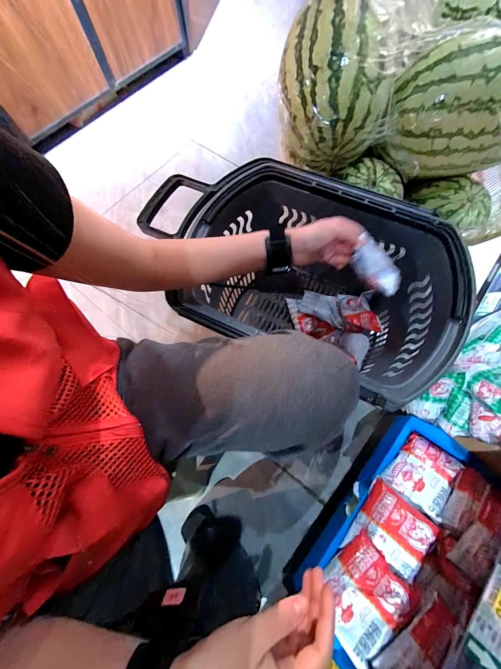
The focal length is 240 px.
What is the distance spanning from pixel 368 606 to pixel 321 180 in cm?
73.8

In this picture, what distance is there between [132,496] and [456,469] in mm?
547

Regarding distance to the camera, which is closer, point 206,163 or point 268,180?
point 268,180

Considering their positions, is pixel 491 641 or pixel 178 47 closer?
pixel 491 641

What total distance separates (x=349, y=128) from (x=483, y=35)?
249 millimetres

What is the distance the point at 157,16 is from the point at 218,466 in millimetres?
1772

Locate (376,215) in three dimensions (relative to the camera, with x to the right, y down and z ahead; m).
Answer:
(0.247, -0.233, 0.476)

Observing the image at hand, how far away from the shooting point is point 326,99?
1.486 feet

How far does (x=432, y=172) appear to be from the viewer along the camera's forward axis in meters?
0.56

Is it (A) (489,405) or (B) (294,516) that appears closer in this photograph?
(A) (489,405)

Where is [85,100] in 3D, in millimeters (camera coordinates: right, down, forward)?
(-684, -967, 1007)

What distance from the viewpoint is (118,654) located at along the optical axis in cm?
20.5

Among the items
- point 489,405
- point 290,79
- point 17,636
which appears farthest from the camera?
point 290,79

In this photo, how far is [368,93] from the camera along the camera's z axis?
1.455ft

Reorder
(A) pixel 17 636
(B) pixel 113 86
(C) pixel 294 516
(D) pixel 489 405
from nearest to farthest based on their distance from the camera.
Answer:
(A) pixel 17 636 < (D) pixel 489 405 < (C) pixel 294 516 < (B) pixel 113 86

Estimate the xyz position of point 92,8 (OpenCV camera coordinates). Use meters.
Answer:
(-0.566, -1.165, 0.870)

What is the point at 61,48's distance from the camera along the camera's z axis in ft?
2.88

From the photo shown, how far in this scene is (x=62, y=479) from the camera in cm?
21.8

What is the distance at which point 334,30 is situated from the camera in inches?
16.76

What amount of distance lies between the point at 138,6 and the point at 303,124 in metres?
1.15

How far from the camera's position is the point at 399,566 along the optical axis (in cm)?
39.4

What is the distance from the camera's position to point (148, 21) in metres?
1.02

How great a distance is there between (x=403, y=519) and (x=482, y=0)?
1.05m
